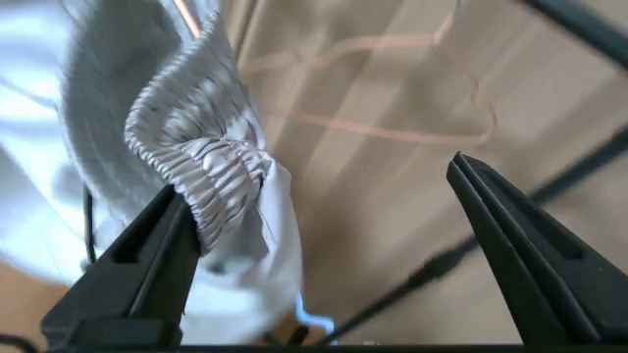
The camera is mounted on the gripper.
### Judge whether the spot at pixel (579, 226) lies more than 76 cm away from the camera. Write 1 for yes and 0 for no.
0

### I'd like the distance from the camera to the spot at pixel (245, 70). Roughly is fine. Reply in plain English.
The distance from the camera to the spot at pixel (245, 70) is 74 cm.

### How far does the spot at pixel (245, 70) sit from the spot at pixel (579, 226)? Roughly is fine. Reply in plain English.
Straight-line distance, the spot at pixel (579, 226) to the spot at pixel (245, 70): 71 cm.

